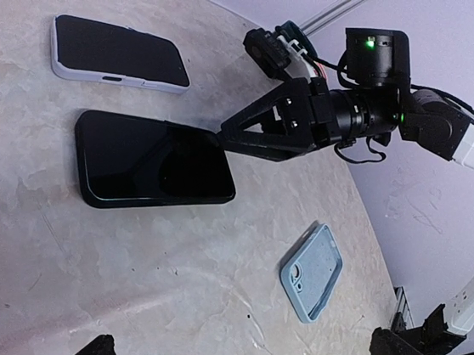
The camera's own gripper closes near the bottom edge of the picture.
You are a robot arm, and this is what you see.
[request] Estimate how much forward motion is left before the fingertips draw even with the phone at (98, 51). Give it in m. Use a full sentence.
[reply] The remaining forward travel before the fingers are even with the phone at (98, 51) is 0.193 m.
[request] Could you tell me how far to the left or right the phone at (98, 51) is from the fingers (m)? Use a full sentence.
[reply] The left/right gap between the gripper fingers and the phone at (98, 51) measures 0.123 m to the left.
